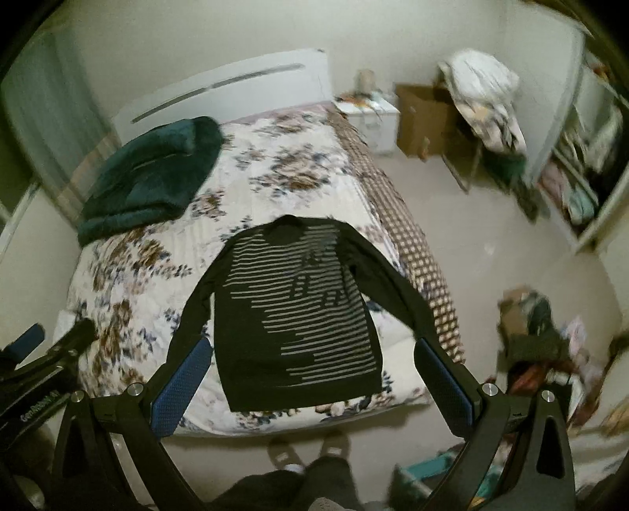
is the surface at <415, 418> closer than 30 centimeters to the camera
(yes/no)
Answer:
no
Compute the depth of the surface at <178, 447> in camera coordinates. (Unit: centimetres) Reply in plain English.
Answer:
76.3 centimeters, roughly.
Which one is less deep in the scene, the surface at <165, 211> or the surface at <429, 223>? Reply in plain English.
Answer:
the surface at <165, 211>
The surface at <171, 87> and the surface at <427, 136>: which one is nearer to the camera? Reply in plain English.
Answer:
The surface at <171, 87> is closest.
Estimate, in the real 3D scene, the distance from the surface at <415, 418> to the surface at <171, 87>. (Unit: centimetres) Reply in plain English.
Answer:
approx 239.3 centimeters
